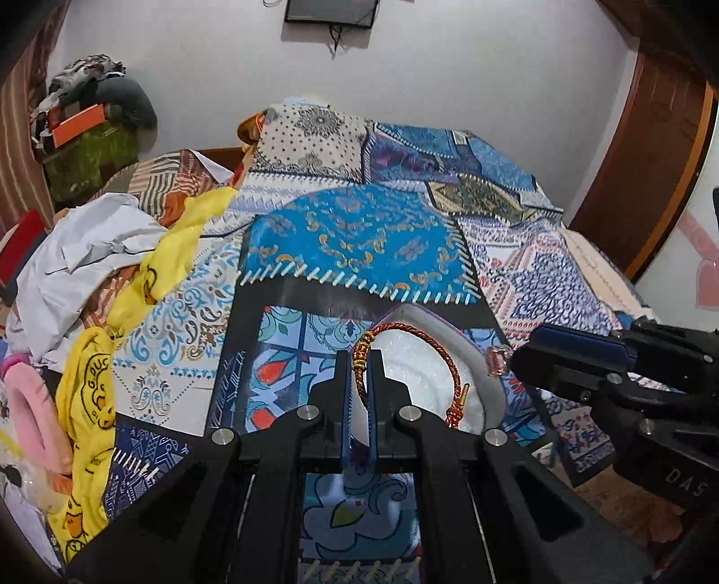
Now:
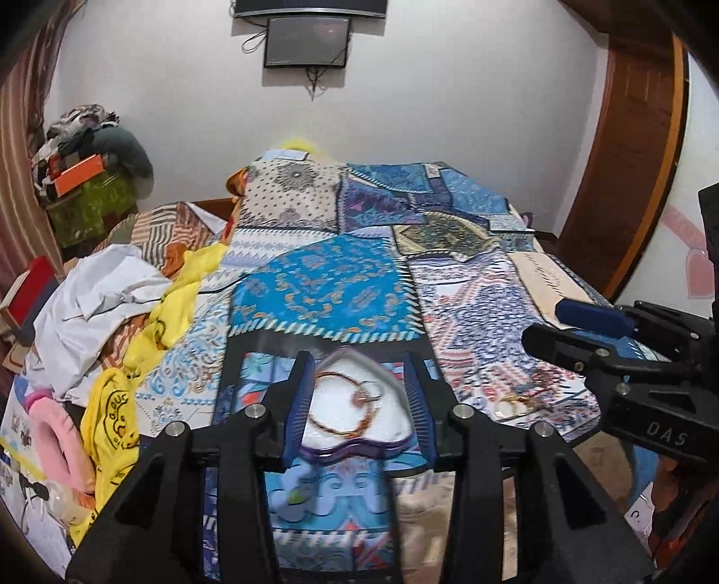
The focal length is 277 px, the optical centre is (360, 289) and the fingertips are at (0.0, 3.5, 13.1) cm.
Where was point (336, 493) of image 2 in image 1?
[400, 506]
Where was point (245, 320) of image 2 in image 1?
[263, 264]
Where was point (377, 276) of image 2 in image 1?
[423, 227]
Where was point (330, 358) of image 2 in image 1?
[387, 318]
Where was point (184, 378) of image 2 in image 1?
[176, 340]
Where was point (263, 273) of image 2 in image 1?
[287, 210]
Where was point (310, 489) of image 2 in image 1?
[363, 504]
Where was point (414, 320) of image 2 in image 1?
[469, 281]
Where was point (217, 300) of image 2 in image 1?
[224, 242]
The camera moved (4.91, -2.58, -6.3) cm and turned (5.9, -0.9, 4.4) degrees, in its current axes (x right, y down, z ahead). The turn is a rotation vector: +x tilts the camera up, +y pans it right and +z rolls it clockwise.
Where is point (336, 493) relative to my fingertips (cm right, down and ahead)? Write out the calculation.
In image 1: (400, 506)
Lens distortion: too large to triangulate
Depth by eye ≈ 16.3 cm
Right of the camera ≈ -1.8 cm
Down from the camera ≈ 15.0 cm
From the fingertips = (right, down, depth) - fingertips = (-1.8, 15.0, 16.3) - (0.0, 3.5, 13.1) = (-1.8, 11.5, 3.2) cm
Between the fingers? no
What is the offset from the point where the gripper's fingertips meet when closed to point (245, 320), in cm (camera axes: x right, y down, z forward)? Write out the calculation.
In image 1: (263, 264)
Lens distortion: too large to triangulate
Depth by eye ≈ 28.1 cm
Right of the camera ≈ -12.6 cm
Down from the camera ≈ 3.4 cm
From the fingertips = (right, down, depth) - fingertips = (-12.6, 3.4, 28.1) - (0.0, 3.5, 13.1) = (-12.6, -0.1, 15.0) cm
Between the fingers? no
